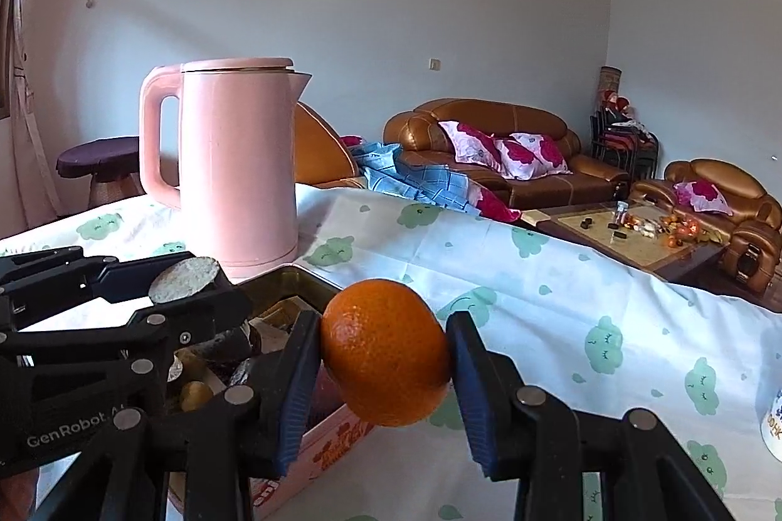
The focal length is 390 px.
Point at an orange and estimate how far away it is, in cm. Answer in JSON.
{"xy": [385, 354], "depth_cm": 9.9}
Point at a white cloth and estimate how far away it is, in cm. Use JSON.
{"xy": [413, 510], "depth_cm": 17.4}
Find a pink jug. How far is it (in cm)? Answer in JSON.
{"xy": [236, 199], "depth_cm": 37.2}
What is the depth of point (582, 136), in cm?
381.8
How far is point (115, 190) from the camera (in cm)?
160.3
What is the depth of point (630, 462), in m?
0.051
